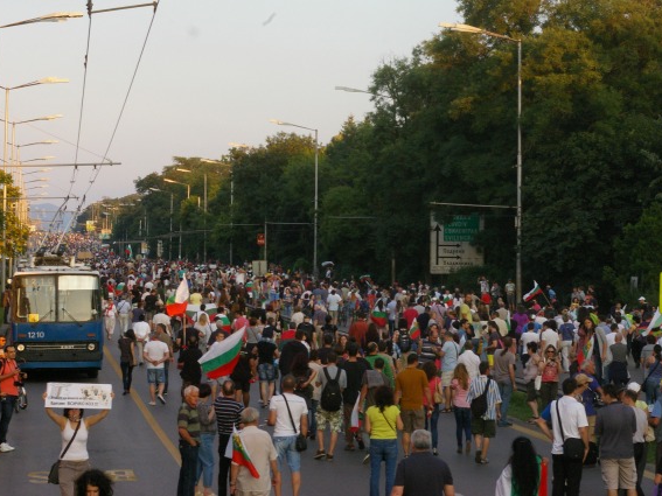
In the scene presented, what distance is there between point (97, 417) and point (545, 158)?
4515 centimetres

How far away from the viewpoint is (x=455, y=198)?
6390 centimetres

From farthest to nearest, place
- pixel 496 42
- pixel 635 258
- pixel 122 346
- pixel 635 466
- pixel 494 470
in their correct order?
pixel 496 42, pixel 635 258, pixel 122 346, pixel 494 470, pixel 635 466

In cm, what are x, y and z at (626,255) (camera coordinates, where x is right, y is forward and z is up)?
(1064, 4752, -25)

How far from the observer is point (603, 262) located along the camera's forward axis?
54.7 meters

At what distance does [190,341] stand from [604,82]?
3924 cm

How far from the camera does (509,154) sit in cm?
5929

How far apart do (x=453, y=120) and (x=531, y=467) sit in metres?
53.7

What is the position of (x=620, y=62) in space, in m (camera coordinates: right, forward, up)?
(12.46, 56.76, 7.99)

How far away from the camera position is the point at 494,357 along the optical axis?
2226 centimetres

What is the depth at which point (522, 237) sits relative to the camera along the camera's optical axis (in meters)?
54.4

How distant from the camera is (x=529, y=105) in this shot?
57.3 meters

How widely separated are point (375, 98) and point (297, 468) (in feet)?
210

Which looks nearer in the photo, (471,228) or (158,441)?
(158,441)

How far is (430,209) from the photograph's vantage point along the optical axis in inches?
2637

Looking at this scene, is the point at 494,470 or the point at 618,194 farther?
the point at 618,194

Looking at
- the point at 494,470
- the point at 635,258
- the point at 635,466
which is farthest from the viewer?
the point at 635,258

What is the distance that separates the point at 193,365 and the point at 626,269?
29.2 m

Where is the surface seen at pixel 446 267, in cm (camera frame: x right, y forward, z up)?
(558, 6375, -96)

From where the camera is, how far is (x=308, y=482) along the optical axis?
16.5 m

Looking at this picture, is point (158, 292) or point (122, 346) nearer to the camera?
point (122, 346)

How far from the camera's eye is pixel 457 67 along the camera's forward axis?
209 ft

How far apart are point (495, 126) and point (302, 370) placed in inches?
1697
